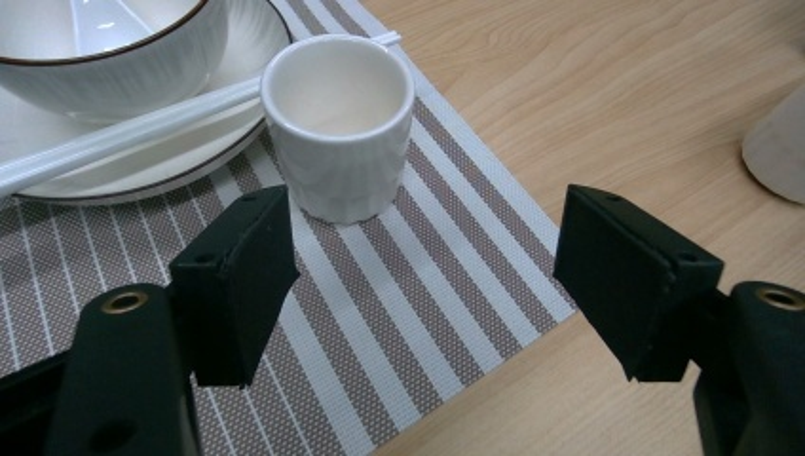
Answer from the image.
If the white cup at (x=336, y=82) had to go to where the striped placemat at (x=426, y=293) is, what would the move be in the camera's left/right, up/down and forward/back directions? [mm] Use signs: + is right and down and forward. [43, 102, 5]
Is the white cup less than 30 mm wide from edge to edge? no
